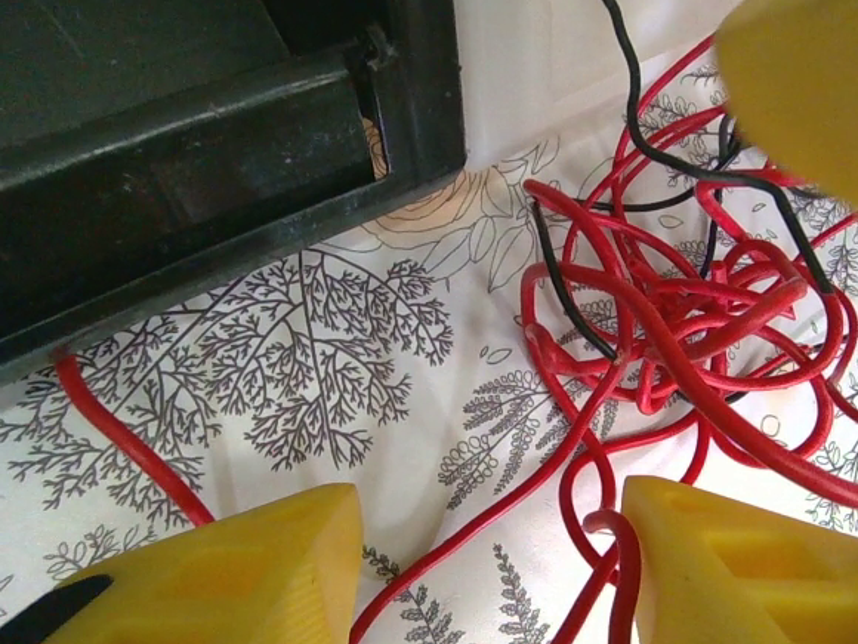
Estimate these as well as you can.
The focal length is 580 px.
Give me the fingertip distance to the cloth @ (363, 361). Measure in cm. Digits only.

4.1

